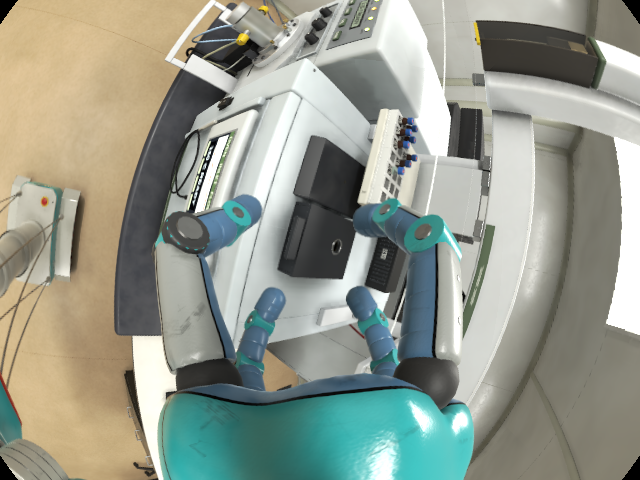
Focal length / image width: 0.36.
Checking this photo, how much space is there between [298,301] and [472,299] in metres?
0.300

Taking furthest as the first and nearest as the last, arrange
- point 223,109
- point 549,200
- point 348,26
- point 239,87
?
point 549,200 > point 239,87 > point 223,109 > point 348,26

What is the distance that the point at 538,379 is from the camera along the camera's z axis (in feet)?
3.341

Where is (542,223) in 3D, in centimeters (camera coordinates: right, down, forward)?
(202.3, -15.0, 142.2)

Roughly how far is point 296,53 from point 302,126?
259 millimetres

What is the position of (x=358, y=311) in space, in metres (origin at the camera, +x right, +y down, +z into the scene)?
(0.022, 0.041, 0.129)

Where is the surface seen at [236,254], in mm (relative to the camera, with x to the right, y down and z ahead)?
(-100, 17, 265)

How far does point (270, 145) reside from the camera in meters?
0.263

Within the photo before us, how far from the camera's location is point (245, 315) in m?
0.289

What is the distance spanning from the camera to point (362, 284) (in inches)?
20.87

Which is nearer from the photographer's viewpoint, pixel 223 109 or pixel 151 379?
pixel 223 109

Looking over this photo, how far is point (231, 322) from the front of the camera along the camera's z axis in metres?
0.274

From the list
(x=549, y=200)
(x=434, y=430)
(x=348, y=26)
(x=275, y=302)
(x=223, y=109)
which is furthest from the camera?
(x=549, y=200)

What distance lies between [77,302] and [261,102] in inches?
61.20

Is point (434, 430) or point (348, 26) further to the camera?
point (348, 26)

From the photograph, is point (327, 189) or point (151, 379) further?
point (151, 379)

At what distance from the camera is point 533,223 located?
1482mm

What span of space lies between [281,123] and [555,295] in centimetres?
242.0

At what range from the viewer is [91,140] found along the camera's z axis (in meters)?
0.731

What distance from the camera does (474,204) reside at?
1.179 feet

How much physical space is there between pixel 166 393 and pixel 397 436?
107.2 centimetres

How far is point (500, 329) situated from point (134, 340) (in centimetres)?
99.2

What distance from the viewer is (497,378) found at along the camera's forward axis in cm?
142.9
